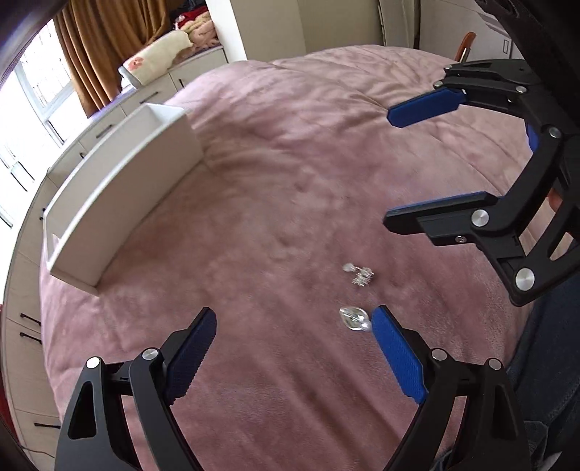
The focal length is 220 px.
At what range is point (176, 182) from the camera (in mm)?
298

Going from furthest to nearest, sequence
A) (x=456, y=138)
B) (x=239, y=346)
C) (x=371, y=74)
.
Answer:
(x=371, y=74) → (x=456, y=138) → (x=239, y=346)

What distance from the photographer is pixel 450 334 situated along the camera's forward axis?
6.12 inches

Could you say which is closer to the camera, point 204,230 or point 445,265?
point 445,265

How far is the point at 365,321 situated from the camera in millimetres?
172

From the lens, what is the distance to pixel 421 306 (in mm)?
172

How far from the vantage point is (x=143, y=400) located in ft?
0.151

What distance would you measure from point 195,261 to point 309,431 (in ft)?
0.686

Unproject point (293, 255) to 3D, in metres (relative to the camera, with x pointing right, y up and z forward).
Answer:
(0.001, -0.005, 0.218)

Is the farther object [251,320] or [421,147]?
[421,147]

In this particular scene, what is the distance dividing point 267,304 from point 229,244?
78 mm

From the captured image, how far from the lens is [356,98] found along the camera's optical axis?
0.269m

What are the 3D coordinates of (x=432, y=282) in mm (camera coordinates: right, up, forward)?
(131, -30, 178)

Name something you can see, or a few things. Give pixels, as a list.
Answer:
- round clear pendant (353, 319)

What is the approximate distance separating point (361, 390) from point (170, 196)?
1.110 feet

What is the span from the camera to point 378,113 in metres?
0.249

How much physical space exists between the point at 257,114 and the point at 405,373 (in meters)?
0.351

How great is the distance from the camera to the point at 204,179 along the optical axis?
290mm
